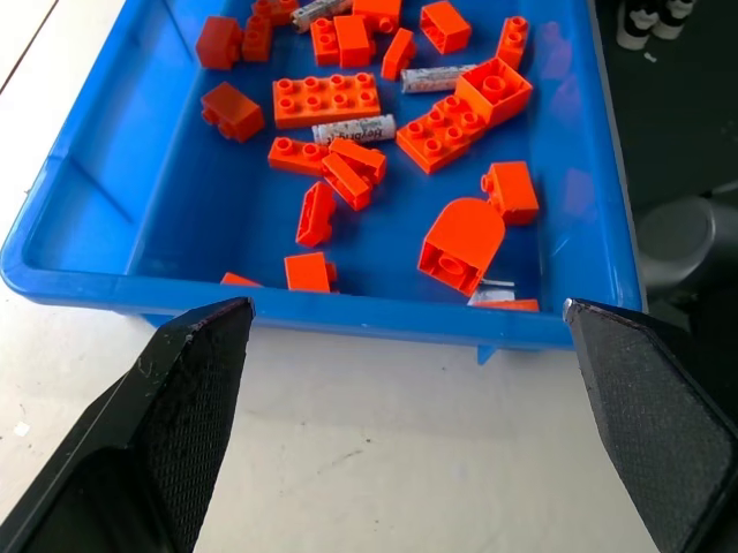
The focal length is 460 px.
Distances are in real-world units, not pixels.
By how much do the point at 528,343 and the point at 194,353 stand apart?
0.397 ft

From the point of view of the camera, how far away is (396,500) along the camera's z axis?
7.20 inches

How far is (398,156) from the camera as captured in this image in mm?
250

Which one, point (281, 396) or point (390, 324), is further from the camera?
point (281, 396)

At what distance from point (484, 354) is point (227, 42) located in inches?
9.07

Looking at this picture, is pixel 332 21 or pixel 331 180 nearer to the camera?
pixel 331 180

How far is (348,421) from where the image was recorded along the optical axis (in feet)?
0.643

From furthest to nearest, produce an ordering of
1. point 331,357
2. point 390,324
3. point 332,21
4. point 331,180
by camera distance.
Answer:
1. point 332,21
2. point 331,180
3. point 331,357
4. point 390,324

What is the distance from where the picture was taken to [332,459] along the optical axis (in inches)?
7.44

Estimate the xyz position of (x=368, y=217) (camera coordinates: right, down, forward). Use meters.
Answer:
(0.000, -0.032, 0.233)

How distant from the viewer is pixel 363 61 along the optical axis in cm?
27.7

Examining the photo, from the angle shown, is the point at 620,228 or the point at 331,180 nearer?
the point at 620,228

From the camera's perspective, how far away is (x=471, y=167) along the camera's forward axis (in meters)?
0.246

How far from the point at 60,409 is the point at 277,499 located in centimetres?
10.3

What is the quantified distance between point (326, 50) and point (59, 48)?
0.573 feet

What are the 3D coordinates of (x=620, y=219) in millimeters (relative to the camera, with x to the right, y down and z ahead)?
(94, -23, 168)

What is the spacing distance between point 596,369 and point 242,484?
152 millimetres

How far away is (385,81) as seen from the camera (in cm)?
27.4

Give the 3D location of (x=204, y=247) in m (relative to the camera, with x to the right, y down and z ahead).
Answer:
(-0.081, -0.016, 0.224)

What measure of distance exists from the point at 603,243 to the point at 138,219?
0.211 meters

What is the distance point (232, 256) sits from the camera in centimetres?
22.2

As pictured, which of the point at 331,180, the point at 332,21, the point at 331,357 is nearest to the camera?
the point at 331,357

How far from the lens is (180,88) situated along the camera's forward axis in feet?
0.845
